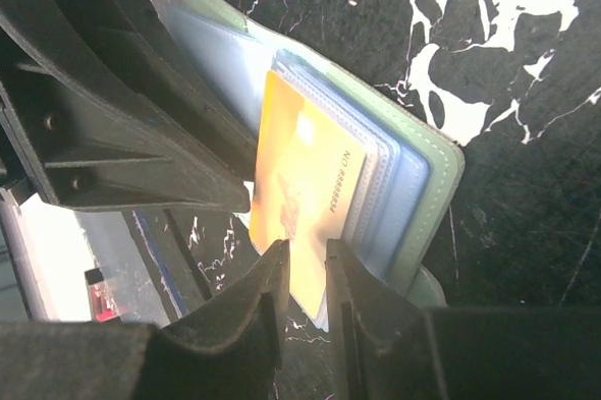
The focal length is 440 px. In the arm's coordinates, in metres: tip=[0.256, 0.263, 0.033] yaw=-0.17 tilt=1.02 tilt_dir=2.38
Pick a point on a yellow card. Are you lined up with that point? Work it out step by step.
Yellow card: pixel (298, 166)
Going straight down, the gripper lands at: (354, 229)
Gap right in the picture ~ -0.013 m
Gap up in the picture ~ 0.024 m
Picture right, in the arm's axes = (cos(yaw), sin(yaw)) = (cos(-0.17), sin(-0.17)) = (0.986, -0.169)
Picture up, in the arm's axes = (-sin(yaw), cos(yaw)) = (0.169, 0.986)
Move = gap right * picture right + gap up * picture up = -0.013 * (0.986, -0.169) + 0.024 * (0.169, 0.986) = (-0.009, 0.026) m
New position = tip + move = (0.256, 0.263) + (-0.009, 0.026) = (0.247, 0.289) m
Distance to move = sqrt((-0.009)**2 + 0.026**2) = 0.028 m
Lined up (within 0.02 m)? 0.028 >= 0.02, so no
